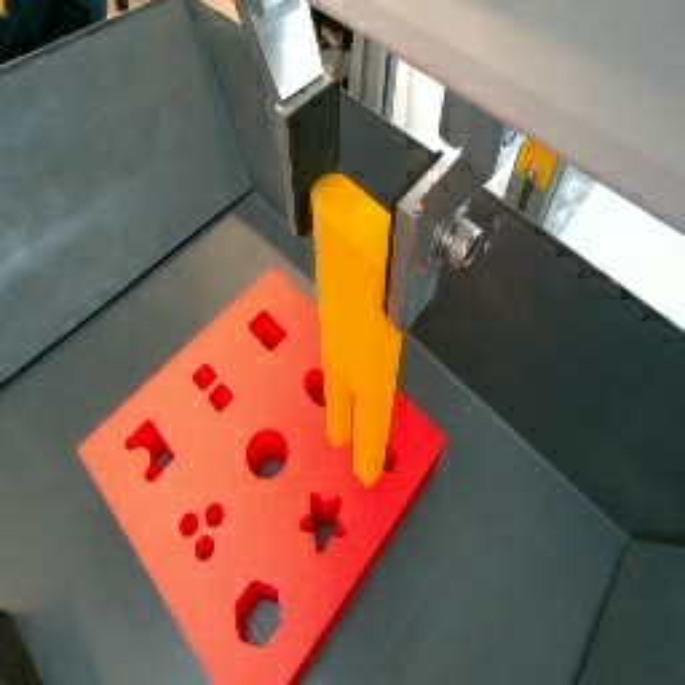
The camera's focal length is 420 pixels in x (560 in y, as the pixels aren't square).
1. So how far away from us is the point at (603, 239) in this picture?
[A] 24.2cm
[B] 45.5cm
[B]
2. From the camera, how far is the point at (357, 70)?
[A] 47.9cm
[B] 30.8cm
[A]
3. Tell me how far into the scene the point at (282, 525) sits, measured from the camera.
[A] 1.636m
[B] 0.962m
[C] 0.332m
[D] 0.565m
[C]
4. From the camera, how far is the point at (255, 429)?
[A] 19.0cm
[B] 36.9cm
[B]
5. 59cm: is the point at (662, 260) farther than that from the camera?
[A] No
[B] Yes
[A]
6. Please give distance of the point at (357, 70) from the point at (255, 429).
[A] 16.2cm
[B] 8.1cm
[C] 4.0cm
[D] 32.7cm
[D]
